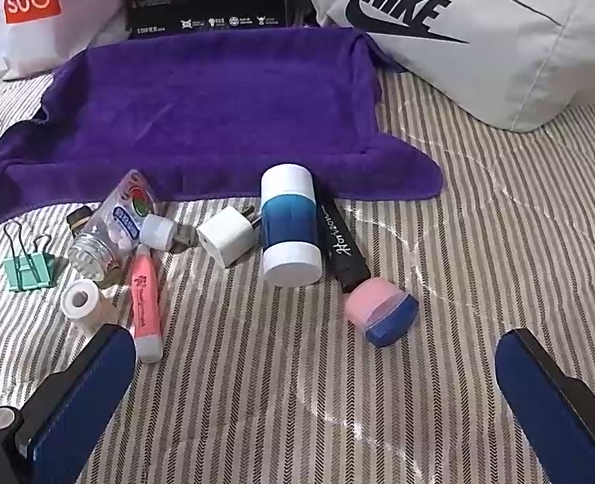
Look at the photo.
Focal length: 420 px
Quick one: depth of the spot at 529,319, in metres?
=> 0.243
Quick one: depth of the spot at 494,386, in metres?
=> 0.220
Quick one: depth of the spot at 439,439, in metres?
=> 0.205
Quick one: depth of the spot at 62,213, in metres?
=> 0.324
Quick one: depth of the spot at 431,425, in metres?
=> 0.211
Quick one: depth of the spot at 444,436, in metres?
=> 0.206
